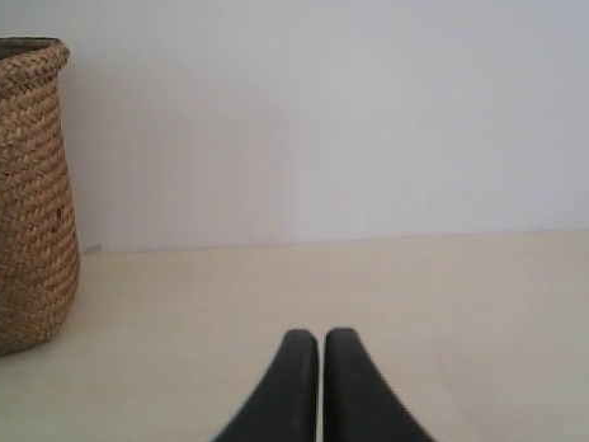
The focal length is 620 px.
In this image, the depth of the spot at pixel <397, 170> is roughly 26.4 inches.
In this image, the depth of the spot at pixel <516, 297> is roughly 22.9 inches.
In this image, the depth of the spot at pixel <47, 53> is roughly 19.7 inches.
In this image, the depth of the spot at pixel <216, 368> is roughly 20.2 inches.
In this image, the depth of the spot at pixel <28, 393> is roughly 19.7 inches.
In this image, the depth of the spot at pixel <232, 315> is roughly 22.9 inches.
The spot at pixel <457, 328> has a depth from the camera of 21.3 inches.
